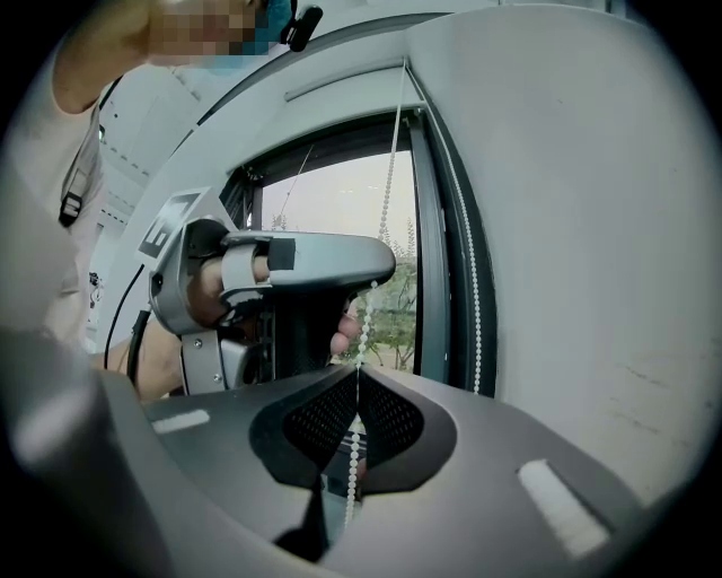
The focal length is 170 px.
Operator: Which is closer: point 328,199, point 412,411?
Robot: point 412,411
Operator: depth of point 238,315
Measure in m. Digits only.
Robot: 0.104
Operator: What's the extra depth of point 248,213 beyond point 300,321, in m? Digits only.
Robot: 0.489
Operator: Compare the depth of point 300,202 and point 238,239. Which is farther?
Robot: point 300,202
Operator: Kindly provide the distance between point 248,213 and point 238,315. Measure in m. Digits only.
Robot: 0.709
